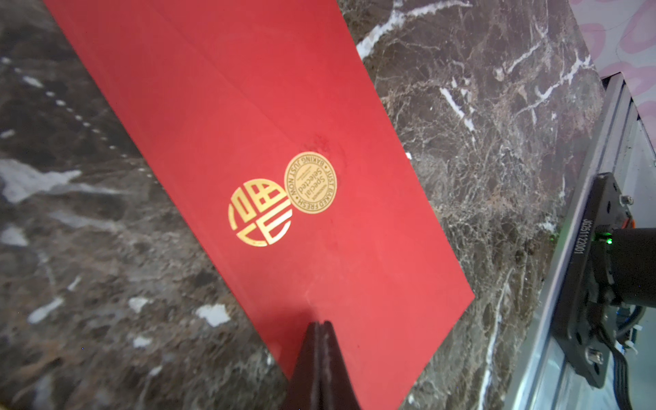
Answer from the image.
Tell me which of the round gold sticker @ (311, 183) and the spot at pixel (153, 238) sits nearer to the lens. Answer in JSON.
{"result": "spot at pixel (153, 238)"}

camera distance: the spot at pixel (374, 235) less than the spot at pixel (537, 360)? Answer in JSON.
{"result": true}

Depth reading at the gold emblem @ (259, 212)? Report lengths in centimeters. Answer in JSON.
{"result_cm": 9.2}

